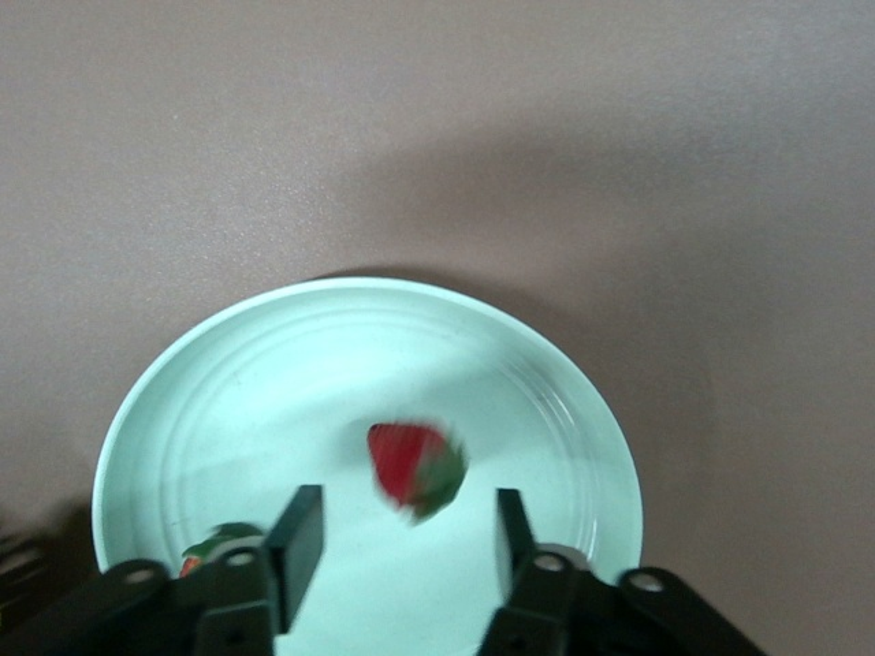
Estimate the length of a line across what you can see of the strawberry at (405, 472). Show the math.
True size ~ 2.9 cm
Edge pixels: (387, 497), (438, 429)
Size in the image = sqrt((438 - 387)**2 + (497 - 429)**2) = 85 px
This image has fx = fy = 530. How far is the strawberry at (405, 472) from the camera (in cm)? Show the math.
Depth = focal length * true size / size in the image = 530 * 2.9 / 85 = 18.1 cm
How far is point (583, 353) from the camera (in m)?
0.203
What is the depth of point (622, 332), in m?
0.201
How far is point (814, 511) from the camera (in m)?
0.221
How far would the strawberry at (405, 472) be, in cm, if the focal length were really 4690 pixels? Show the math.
Depth = focal length * true size / size in the image = 4690 * 2.9 / 85 = 160.0 cm
